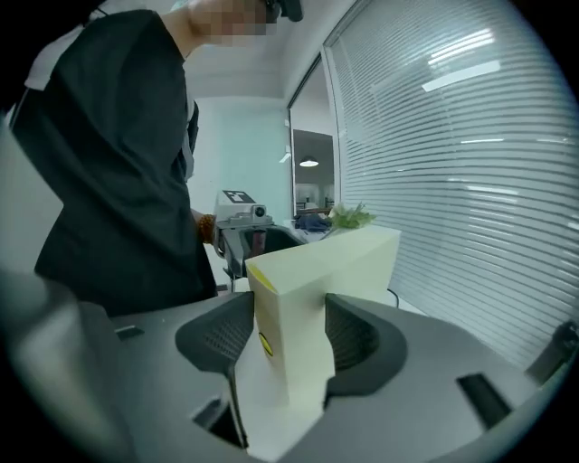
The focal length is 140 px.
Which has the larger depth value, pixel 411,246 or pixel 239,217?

pixel 411,246

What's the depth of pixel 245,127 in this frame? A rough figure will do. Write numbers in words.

one hundred twenty-eight centimetres

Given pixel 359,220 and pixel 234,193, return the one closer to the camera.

pixel 234,193

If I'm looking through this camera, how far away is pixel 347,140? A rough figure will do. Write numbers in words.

sixty-five centimetres

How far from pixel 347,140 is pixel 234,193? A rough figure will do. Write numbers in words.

seventy-two centimetres

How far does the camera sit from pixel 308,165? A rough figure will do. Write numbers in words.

one hundred ninety-seven centimetres

